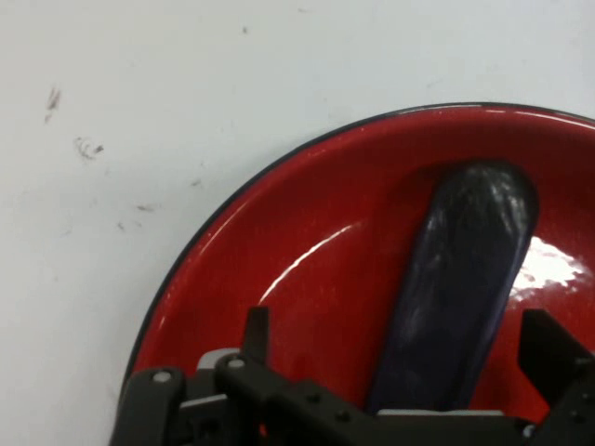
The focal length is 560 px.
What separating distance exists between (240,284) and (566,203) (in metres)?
0.130

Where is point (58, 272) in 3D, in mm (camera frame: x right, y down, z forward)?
(-101, 21, 239)

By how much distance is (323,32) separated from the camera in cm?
26.5

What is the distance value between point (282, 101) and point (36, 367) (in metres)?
0.151

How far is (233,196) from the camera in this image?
20.9 cm

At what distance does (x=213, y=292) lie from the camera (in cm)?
21.5

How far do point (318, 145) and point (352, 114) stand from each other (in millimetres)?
47

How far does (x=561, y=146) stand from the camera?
0.671 feet

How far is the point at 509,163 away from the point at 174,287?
0.436 ft

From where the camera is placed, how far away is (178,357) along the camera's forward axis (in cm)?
20.7

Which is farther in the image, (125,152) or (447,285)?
(125,152)

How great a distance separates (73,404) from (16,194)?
0.099 m

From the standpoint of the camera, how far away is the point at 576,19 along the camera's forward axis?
25.1 centimetres

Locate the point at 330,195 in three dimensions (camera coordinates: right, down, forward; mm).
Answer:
(13, -11, 224)

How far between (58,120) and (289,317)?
0.146 metres

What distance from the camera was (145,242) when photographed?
0.239 metres

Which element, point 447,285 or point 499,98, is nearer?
point 447,285

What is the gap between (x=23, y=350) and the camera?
0.229 m

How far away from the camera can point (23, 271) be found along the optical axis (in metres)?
0.241

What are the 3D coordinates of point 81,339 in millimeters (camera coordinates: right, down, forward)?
(-87, 47, 227)
